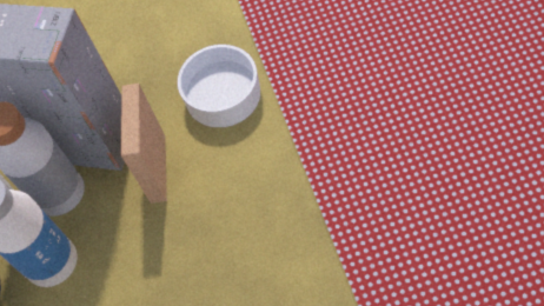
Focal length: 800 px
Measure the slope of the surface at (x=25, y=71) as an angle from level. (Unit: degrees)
90
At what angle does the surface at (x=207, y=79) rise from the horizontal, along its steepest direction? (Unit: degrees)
0
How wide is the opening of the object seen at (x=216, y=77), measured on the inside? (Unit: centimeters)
6
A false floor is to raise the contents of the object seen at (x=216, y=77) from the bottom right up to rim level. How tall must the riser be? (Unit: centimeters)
2
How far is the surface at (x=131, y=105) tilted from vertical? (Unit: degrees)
89
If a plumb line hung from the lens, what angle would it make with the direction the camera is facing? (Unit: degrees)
31
